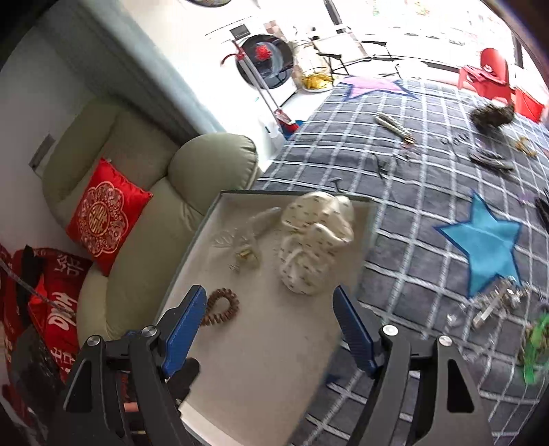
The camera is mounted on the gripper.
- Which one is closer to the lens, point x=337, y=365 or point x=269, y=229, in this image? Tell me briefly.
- Comparing point x=337, y=365 and point x=269, y=229, the smaller distance from the camera belongs to point x=337, y=365.
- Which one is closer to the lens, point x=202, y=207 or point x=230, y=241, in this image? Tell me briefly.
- Comparing point x=202, y=207 and point x=230, y=241, the smaller distance from the camera belongs to point x=230, y=241.
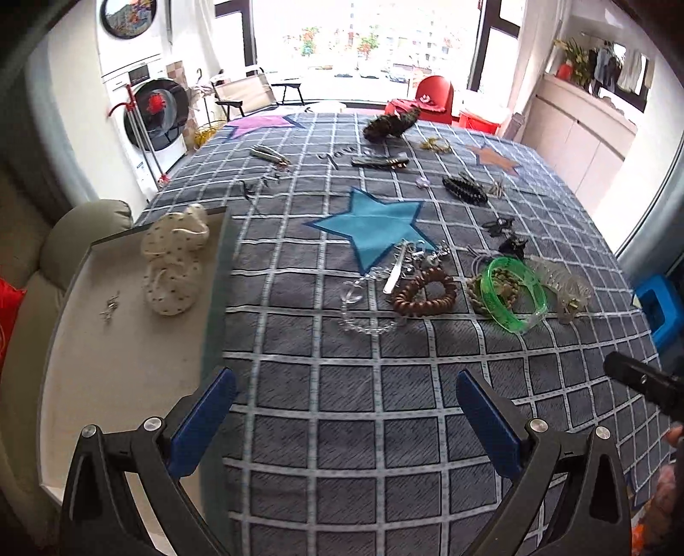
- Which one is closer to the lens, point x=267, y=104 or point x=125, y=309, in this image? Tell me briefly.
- Comparing point x=267, y=104 and point x=125, y=309, the smaller distance from the camera belongs to point x=125, y=309.
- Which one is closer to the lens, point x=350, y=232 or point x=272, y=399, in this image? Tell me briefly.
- Comparing point x=350, y=232 and point x=272, y=399, the smaller distance from the camera belongs to point x=272, y=399.
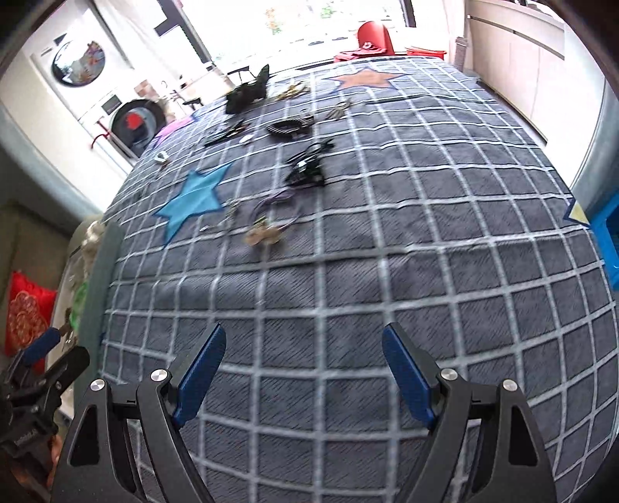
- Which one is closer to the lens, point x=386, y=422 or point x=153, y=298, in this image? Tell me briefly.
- Comparing point x=386, y=422 and point x=153, y=298, the smaller distance from the camera belongs to point x=386, y=422.
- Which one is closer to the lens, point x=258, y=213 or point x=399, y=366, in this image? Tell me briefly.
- Comparing point x=258, y=213 and point x=399, y=366, the smaller distance from the camera belongs to point x=399, y=366.
